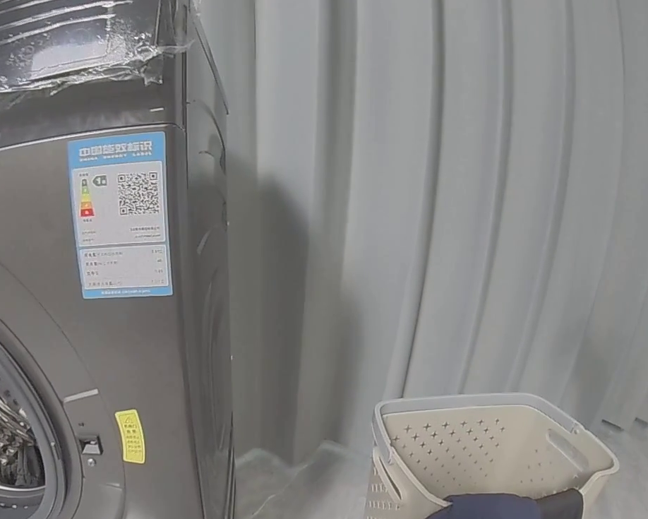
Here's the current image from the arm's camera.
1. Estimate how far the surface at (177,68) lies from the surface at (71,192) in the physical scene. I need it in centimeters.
10.7 cm
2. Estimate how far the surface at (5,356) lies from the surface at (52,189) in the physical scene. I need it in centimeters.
14.6 cm
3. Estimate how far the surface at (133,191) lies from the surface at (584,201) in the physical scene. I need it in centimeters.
110.6 cm
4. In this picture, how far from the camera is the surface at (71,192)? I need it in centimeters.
21.6 cm
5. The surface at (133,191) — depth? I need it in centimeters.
22.4 cm
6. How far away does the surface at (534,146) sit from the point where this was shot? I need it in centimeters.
88.6 cm
